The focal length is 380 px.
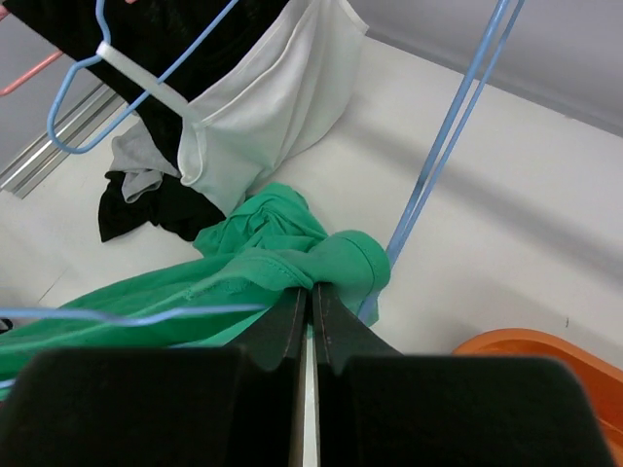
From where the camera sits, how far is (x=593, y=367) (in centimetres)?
28.5

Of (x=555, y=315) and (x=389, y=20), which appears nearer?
(x=555, y=315)

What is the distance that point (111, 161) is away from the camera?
61.9 cm

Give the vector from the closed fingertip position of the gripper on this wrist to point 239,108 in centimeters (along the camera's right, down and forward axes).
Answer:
(-7.0, -14.6, 22.5)

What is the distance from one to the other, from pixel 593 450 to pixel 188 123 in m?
0.37

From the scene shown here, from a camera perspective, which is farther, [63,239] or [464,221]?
[63,239]

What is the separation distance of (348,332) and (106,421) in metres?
0.06

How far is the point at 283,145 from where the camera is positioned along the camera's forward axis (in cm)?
51.3

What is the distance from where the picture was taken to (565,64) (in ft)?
1.77

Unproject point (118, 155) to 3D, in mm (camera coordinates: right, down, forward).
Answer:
(-291, -125, 565)

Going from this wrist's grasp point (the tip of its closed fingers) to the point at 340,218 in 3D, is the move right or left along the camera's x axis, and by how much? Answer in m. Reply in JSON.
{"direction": "right", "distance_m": 0.040}

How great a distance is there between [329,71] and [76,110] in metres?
0.44

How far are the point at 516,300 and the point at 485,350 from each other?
0.21 metres

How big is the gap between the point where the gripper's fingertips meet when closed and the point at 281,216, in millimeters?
312

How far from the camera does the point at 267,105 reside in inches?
15.83

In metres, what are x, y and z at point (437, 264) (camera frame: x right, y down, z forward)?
(0.164, 0.034, 0.498)

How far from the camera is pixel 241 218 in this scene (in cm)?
46.8

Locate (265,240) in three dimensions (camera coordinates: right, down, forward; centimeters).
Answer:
(-5.5, 0.3, 44.2)

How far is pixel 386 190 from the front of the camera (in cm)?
54.7

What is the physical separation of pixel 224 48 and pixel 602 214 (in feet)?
1.71

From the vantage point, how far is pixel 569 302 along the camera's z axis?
46.5 centimetres

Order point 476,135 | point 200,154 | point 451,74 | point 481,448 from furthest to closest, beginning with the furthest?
1. point 451,74
2. point 476,135
3. point 200,154
4. point 481,448

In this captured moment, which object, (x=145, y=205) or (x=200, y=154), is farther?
(x=145, y=205)

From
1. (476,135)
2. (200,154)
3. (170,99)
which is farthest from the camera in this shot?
(476,135)

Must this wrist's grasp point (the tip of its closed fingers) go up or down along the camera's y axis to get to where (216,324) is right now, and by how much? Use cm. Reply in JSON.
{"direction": "down", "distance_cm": 2.5}

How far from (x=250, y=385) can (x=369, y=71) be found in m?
0.68

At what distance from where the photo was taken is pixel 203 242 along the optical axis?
48.8 cm
